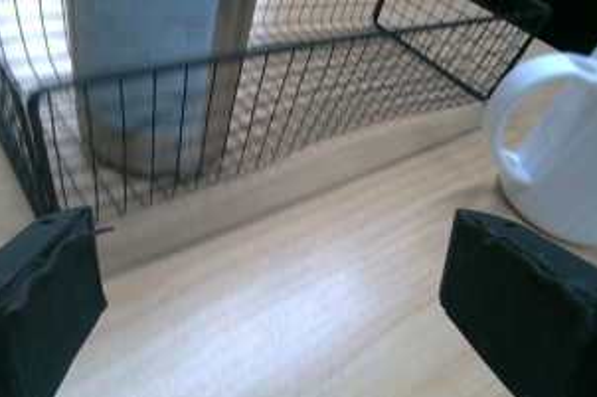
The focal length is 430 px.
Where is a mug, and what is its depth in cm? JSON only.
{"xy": [582, 172], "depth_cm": 23.6}
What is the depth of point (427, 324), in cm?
20.7
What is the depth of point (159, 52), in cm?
18.0
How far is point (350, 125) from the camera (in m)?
0.306
